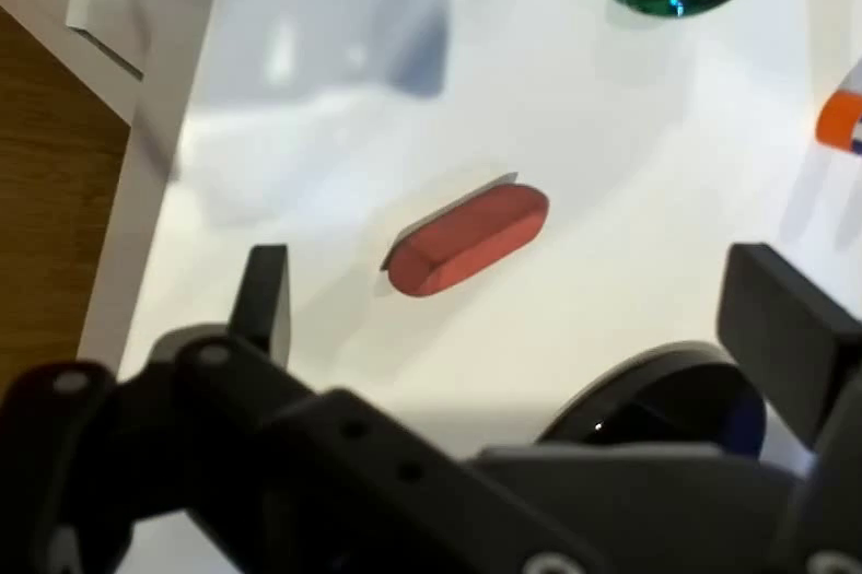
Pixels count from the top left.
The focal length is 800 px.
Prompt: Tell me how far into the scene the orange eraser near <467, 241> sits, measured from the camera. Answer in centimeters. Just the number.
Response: 25.6

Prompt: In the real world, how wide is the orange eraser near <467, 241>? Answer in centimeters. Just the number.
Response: 2.4

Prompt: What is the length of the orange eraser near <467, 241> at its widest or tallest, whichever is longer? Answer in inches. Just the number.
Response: 2.4

